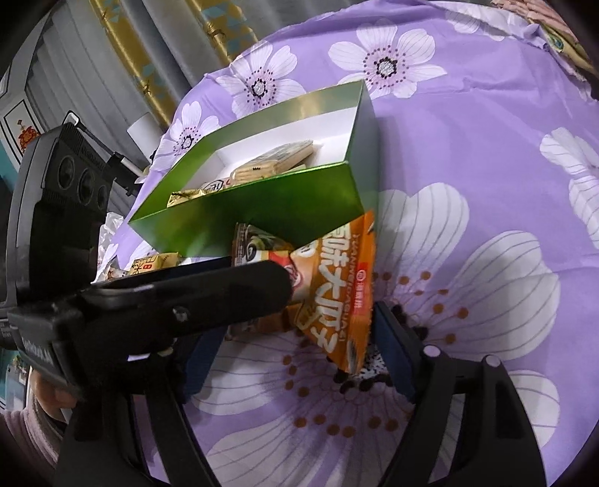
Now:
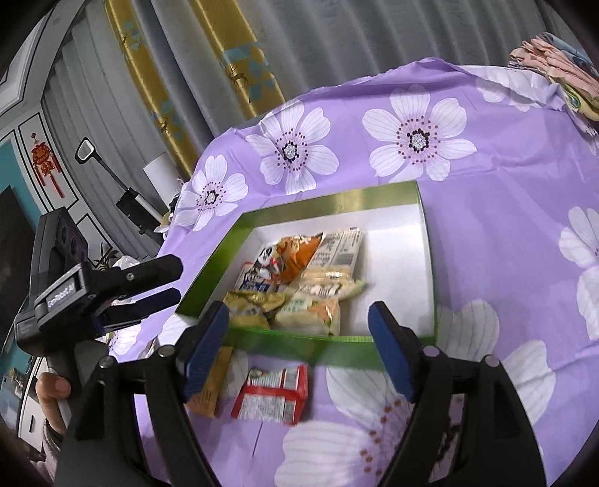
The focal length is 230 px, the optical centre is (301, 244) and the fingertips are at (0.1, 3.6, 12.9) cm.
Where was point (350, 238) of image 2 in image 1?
[297, 144]
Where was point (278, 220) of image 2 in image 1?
[236, 138]
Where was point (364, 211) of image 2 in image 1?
[316, 117]
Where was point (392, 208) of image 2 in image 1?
[341, 112]
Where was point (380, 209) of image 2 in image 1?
[330, 113]
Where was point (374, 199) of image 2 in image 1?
[323, 103]
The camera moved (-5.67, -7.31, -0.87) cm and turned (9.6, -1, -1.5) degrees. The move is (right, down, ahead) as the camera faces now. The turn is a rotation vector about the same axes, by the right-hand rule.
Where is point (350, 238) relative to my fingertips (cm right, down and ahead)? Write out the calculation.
Same point in image 1: (297, 144)
Lens distortion: too large to triangulate
Depth by eye ≈ 28.9 cm
Right of the camera ≈ 6.3 cm
Down from the camera ≈ -0.8 cm
Offset = (right, down, depth) - fingertips = (6.3, -0.8, 28.9) - (0.1, 3.6, 12.9) = (6.2, -4.4, 16.0) cm
Would closing now pinch that exact spot? no
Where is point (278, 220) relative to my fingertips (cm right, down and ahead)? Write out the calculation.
Same point in image 1: (236, 138)
Lens distortion: too large to triangulate
Depth by eye ≈ 35.4 cm
Right of the camera = (x - centre x) · depth / focal length = (278 - 301) · 35.4 / 230 = -3.5 cm
Down from the camera = (y - centre y) · depth / focal length = (220 - 244) · 35.4 / 230 = -3.7 cm
Offset = (right, down, depth) - fingertips = (-3.5, -3.7, 35.4) - (0.1, 3.6, 12.9) = (-3.6, -7.3, 22.5) cm
Would closing now pinch that exact spot? no
